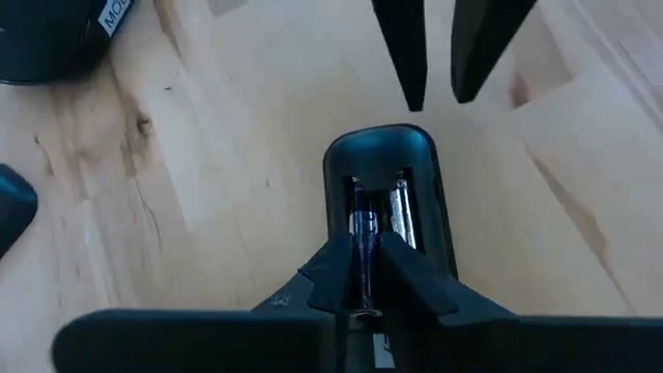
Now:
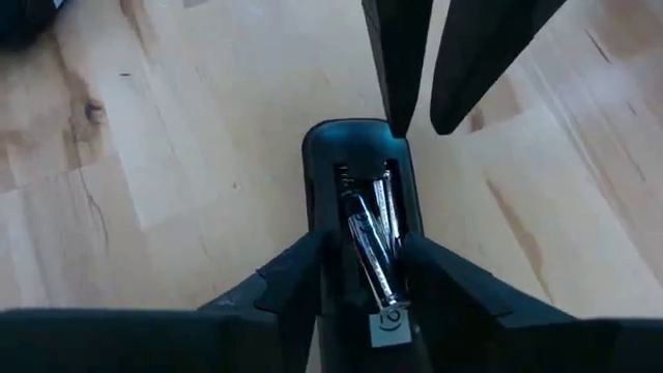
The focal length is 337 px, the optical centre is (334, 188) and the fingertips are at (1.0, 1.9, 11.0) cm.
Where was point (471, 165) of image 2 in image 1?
[516, 144]
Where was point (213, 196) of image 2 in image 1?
[249, 193]
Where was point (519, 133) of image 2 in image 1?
[572, 102]
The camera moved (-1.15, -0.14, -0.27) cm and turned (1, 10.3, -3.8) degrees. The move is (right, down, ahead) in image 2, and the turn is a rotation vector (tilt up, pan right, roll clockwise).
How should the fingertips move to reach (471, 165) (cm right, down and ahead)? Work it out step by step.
Match in image 1: (516, 144)
Lens distortion: small
With the camera's turn undone = (516, 144) rotated by (-1, -10.3, 3.8) degrees = (446, 162)
Shift in x = 446 - 471 = -25 px
Pixels from centre = 446 - 334 = 112 px
Depth = (focal length * move right - pixels from centre * move ahead) / shift = (337 * (-1.15) - 112 * (-0.27)) / (-25) = (-387.55 - (-30.24)) / (-25) = -357.31 / (-25) = 14.3 cm
Right of the camera = (x - centre x) * depth / focal length = (471 - 334) * 14.3 / 337 = 5.8 cm
Down from the camera = (y - centre y) * depth / focal length = (165 - 188) * 14.3 / 337 = -1.0 cm
From the fingertips = (right, down, depth) - fingertips = (5.8, -1.0, 14.3) - (1.0, 1.9, 11.0) = (4.8, -2.9, 3.3) cm
Is that point where the fingertips would close? no
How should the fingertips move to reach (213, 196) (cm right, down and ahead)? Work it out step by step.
Match in image 1: (249, 193)
Lens distortion: small
With the camera's turn undone = (249, 193) rotated by (-1, -10.3, 3.8) degrees = (180, 191)
Shift in x = 180 - 213 = -33 px
Pixels from centre = 180 - 334 = -154 px
Depth = (focal length * move right - pixels from centre * move ahead) / shift = (337 * (-1.15) - (-154) * (-0.27)) / (-33) = (-387.55 - 41.58) / (-33) = -429.13 / (-33) = 13.0 cm
Right of the camera = (x - centre x) * depth / focal length = (213 - 334) * 13.0 / 337 = -4.7 cm
Down from the camera = (y - centre y) * depth / focal length = (196 - 188) * 13.0 / 337 = 0.3 cm
From the fingertips = (right, down, depth) - fingertips = (-4.7, 0.3, 13.0) - (1.0, 1.9, 11.0) = (-5.7, -1.6, 2.0) cm
Is that point where the fingertips would close? no
